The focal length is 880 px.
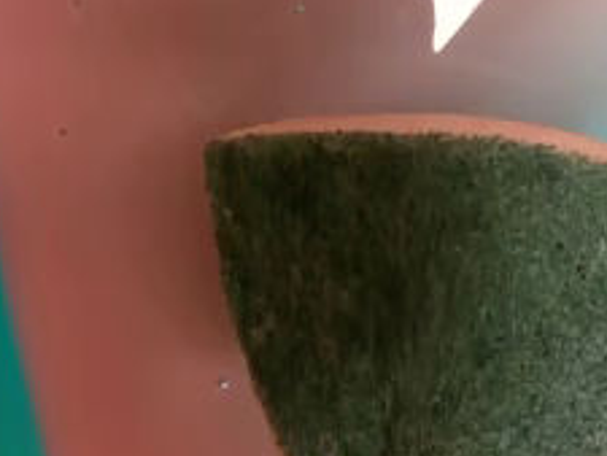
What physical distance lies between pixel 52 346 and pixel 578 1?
10.9cm

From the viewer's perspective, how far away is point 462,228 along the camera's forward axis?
0.088 meters

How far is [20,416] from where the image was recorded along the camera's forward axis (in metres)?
0.164

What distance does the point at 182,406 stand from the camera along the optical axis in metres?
0.165

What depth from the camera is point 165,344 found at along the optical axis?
0.162 metres

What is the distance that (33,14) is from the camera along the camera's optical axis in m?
0.150

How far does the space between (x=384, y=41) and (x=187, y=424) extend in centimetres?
7.8

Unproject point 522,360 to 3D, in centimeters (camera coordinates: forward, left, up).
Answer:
(8.6, -2.2, -1.3)

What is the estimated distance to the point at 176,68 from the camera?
0.151 meters

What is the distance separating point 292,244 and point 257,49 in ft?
0.209

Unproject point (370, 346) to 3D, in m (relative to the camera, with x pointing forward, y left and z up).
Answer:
(0.089, -0.007, -0.012)

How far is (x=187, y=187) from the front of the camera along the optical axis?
0.155 metres

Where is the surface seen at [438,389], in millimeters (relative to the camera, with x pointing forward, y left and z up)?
(86, -14, -16)

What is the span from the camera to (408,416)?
0.285 ft

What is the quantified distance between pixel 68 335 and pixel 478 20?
90 mm

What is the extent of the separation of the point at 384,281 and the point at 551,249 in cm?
1.7

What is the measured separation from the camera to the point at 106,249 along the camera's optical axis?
0.521ft
